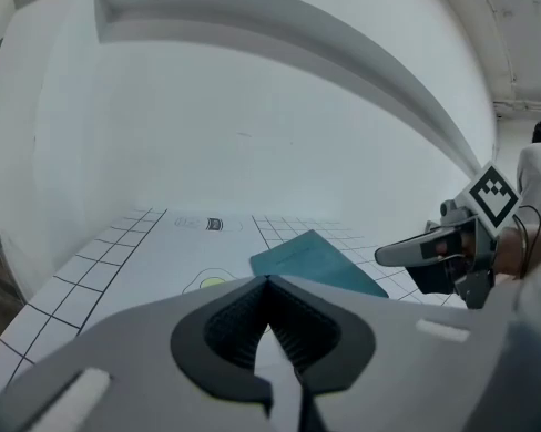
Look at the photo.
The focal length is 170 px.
**Question:** Could you work out the distance between the spot at pixel [356, 84] and the spot at pixel [411, 103]?
Options: 168.4 cm | 45.4 cm | 87.4 cm
**Answer:** 45.4 cm

**Question:** What is the depth value of the spot at pixel [218, 103]?
Options: 69.1 cm | 43.5 cm
**Answer:** 43.5 cm

**Question:** how much deeper in the frame is the spot at pixel [411, 103] than the spot at pixel [259, 126]
Options: 14.1 cm | 6.5 cm
**Answer:** 14.1 cm

